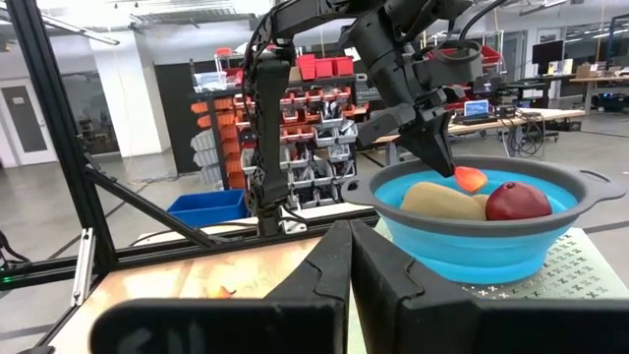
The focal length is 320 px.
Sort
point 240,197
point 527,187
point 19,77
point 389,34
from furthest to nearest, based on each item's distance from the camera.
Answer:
point 19,77 > point 240,197 > point 389,34 > point 527,187

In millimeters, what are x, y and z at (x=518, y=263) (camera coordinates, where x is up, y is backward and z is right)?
(-69, -259, 166)

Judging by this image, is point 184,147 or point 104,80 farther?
point 104,80

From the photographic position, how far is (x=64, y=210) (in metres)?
3.664

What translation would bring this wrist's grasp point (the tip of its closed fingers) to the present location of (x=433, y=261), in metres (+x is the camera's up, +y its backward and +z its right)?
(-0.054, -0.170, 0.093)

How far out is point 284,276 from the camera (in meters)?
0.602

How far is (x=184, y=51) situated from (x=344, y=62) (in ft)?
11.823

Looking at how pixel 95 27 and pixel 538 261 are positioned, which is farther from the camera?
pixel 95 27

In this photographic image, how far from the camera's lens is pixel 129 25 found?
15.194ft

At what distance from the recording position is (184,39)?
15.874 feet

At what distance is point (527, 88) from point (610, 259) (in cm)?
337.8

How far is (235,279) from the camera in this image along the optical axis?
1.999 ft

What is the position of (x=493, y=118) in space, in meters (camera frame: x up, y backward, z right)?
(0.481, -2.524, 1.422)

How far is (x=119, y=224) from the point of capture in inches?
121.78

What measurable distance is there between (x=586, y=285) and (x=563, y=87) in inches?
265.34

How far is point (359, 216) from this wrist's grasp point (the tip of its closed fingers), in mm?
702

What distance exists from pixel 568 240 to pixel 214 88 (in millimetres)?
2665

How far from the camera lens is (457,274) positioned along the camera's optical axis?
0.892ft

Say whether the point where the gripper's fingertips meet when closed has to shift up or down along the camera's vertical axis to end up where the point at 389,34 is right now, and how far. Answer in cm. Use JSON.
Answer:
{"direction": "up", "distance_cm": 17.9}

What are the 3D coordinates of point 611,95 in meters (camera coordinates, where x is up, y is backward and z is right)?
(1.390, -5.292, 4.969)

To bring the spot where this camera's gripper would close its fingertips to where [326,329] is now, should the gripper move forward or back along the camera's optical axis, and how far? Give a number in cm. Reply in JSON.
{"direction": "back", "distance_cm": 7.4}

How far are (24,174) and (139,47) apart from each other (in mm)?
2909

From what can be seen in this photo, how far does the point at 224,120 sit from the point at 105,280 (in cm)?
211.1

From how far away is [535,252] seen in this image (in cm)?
25.4

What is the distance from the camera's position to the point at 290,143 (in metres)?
2.340

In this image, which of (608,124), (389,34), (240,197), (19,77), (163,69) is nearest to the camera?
(389,34)

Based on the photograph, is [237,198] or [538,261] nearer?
[538,261]
